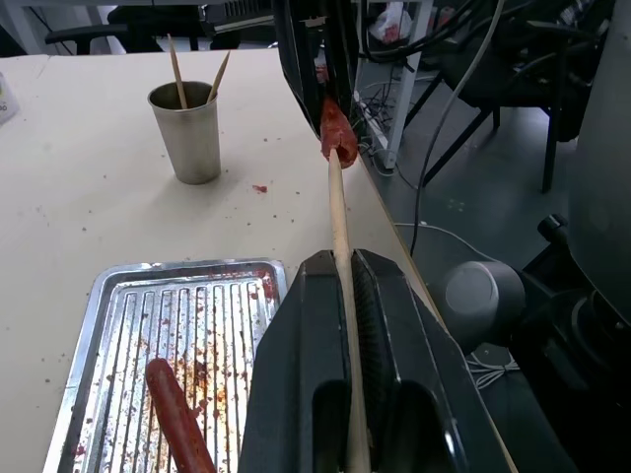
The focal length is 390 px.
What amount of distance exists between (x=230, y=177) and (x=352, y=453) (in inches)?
14.96

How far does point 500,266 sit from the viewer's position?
1.453 feet

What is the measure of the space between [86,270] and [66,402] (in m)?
0.121

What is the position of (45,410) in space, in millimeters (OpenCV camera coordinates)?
(-164, 105, 235)

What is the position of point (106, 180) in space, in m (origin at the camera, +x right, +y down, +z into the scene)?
(-0.219, -0.060, 0.408)

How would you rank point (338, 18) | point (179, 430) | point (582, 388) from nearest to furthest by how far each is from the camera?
point (338, 18), point (179, 430), point (582, 388)

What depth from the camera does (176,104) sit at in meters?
0.396

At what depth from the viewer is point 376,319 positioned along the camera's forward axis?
0.069m

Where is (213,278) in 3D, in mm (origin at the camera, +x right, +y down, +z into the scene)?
(-79, 32, 305)

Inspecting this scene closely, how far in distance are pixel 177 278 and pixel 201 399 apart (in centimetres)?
10.3

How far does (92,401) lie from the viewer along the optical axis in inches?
9.19

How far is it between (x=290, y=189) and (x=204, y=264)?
13.7 centimetres

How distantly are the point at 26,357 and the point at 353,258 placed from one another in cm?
27.1

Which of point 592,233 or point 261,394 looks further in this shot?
point 592,233

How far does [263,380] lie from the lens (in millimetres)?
60

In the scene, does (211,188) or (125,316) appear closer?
(125,316)

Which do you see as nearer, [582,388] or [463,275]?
[582,388]

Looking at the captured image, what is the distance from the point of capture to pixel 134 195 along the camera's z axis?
392 mm

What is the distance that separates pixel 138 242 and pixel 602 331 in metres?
0.414

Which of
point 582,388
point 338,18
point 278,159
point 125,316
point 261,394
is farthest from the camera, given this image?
point 278,159

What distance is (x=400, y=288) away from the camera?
0.074m

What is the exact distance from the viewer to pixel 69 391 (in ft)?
0.754

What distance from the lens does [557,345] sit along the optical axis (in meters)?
0.370
